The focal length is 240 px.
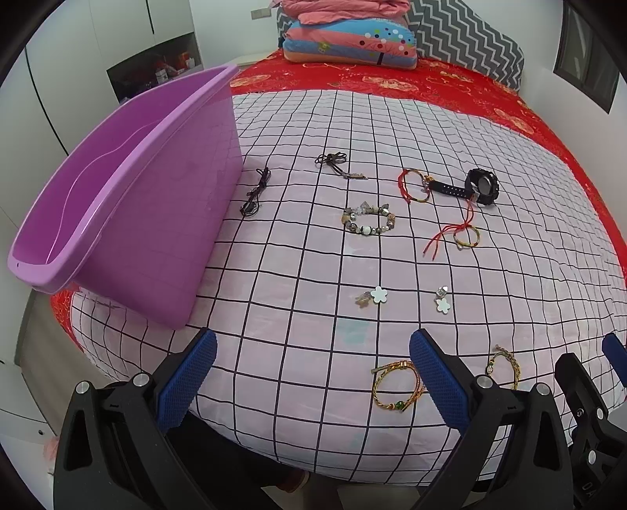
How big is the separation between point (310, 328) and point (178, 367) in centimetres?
18.2

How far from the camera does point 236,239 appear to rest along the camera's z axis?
1.004 feet

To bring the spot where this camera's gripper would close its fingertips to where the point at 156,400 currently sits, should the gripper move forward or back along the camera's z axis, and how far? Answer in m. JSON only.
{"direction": "back", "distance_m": 0.075}

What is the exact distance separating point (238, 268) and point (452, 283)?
26.8 centimetres

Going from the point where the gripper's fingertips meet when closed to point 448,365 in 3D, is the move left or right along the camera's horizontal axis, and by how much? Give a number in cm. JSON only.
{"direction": "right", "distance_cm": 5.3}

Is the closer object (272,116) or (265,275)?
(265,275)

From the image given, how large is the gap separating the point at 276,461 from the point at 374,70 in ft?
4.176

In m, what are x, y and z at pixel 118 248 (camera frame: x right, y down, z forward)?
(-0.138, -0.010, 0.128)

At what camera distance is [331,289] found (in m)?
0.270

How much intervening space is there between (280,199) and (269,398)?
263 millimetres

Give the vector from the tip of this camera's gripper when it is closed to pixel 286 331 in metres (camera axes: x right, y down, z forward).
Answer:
(-0.029, 0.038, 0.115)

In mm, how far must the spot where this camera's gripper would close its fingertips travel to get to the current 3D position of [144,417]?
99

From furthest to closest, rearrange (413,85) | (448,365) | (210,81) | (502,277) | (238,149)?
(413,85) > (238,149) > (502,277) > (210,81) > (448,365)

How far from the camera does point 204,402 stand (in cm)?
21.5

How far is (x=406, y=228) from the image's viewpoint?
1.033 feet

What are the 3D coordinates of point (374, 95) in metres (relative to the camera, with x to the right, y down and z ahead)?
(0.184, -0.500, 0.580)

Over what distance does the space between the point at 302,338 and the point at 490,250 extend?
291 mm

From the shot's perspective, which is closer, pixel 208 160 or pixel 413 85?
pixel 208 160

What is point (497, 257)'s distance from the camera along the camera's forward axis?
10.95 inches

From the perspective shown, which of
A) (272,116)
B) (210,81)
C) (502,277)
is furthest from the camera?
(272,116)

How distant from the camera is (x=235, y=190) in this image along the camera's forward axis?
36.0 centimetres

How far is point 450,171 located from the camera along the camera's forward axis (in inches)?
14.95

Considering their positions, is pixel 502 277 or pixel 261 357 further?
pixel 502 277

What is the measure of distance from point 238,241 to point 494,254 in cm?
36.6

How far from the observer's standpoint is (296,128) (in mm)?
457

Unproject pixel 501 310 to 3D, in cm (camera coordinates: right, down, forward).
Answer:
(24.3, 6.2, 23.8)

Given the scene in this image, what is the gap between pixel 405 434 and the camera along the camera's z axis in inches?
7.45
